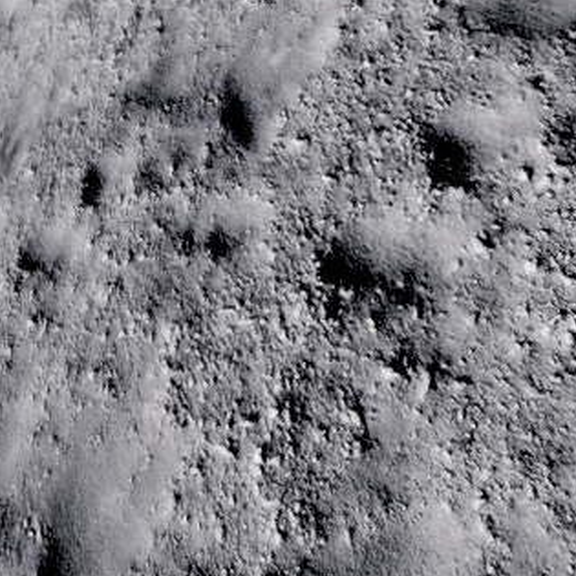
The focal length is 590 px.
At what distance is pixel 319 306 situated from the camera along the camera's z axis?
4086mm

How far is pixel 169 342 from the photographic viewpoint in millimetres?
4874

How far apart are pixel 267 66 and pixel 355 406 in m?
3.60

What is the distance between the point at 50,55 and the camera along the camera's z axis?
8.91m

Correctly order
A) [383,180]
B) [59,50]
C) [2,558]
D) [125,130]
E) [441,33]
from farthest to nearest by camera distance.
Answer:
[59,50] → [125,130] → [2,558] → [441,33] → [383,180]

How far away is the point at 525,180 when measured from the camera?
352 cm

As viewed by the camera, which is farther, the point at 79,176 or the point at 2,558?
the point at 79,176

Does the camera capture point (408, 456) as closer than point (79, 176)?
Yes

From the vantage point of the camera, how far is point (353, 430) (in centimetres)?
348

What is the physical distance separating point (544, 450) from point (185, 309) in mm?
3084

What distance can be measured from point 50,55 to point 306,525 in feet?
25.8

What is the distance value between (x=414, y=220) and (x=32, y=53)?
24.7ft

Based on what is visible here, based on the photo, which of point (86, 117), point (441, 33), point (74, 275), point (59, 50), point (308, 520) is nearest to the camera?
point (308, 520)

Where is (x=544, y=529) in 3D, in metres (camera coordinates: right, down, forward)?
(1.24, 1.17, 2.59)

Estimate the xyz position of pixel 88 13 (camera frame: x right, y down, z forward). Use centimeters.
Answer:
(-257, -363, 871)

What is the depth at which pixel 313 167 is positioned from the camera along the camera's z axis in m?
4.76

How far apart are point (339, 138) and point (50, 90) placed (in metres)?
5.20

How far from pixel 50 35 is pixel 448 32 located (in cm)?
667

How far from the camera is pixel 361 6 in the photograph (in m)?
5.31

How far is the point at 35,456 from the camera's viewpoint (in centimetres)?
523

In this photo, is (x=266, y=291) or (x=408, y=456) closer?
(x=408, y=456)

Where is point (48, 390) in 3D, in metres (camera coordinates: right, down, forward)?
(-2.07, 0.94, 5.55)

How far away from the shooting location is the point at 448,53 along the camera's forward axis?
440 centimetres
